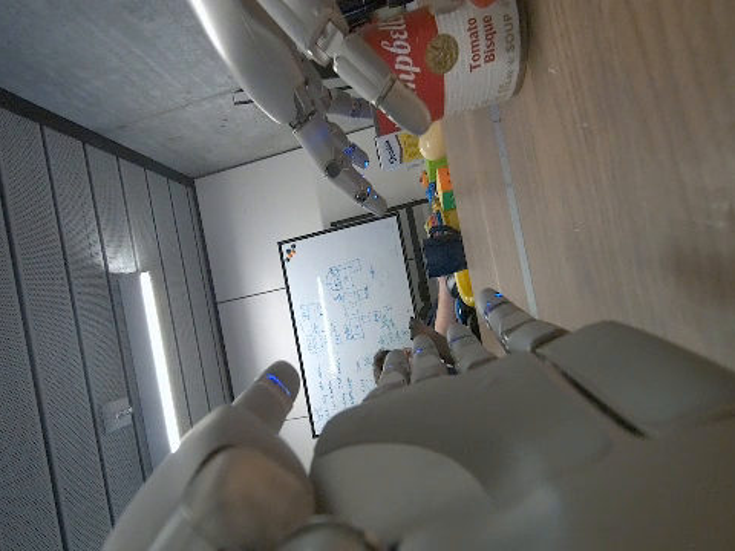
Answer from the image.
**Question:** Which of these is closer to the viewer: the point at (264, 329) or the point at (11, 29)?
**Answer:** The point at (11, 29).

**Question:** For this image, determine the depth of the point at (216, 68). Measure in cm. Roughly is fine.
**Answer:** 152 cm.

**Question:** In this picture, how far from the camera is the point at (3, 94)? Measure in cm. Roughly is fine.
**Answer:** 137 cm.

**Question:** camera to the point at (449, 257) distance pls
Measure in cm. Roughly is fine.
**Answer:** 71 cm.

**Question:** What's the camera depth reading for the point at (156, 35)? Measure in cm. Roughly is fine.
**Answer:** 130 cm.

